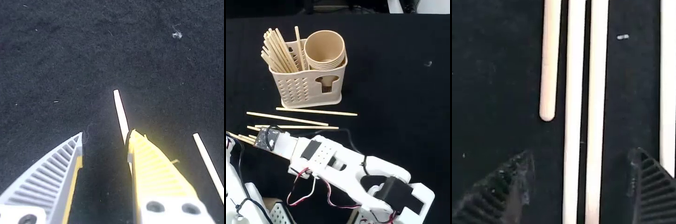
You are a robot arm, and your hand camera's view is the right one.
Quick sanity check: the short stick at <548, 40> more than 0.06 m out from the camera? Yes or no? Yes
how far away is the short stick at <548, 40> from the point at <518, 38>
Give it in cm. approx 1.1 cm
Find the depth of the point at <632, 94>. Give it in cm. I'd say 12.1 cm.
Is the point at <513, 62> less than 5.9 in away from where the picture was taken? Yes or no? Yes
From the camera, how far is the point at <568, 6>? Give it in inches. Maybe 4.5 in.
